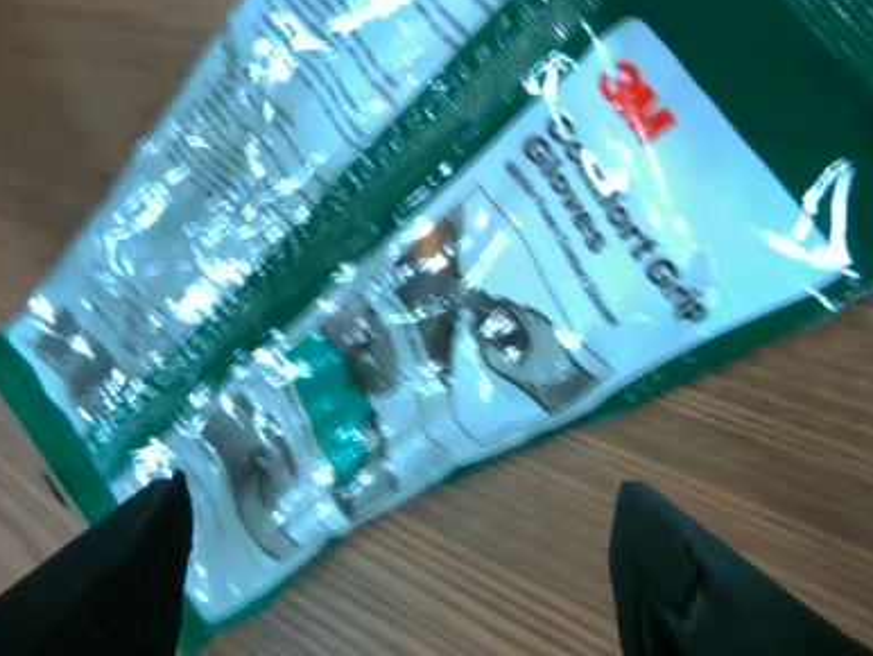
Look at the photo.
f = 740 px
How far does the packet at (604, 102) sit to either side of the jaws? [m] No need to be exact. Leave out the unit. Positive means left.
-0.04
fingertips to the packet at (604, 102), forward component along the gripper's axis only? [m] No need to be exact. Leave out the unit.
0.07
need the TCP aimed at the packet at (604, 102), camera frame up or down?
up
